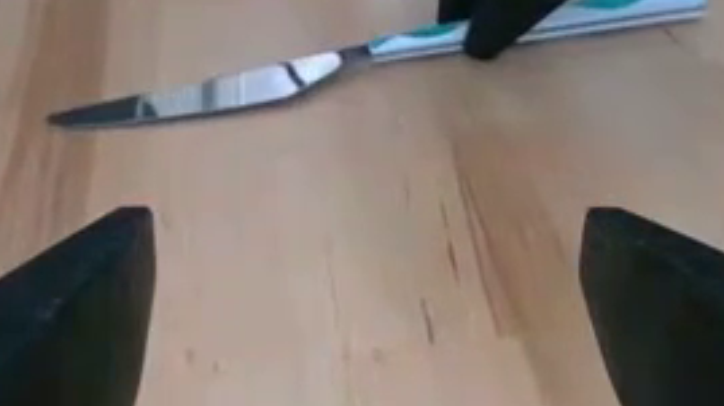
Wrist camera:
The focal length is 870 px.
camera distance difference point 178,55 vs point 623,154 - 4.2 centimetres
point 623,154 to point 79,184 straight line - 16.3 centimetres
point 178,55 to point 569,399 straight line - 17.9 centimetres
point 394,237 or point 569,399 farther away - point 394,237
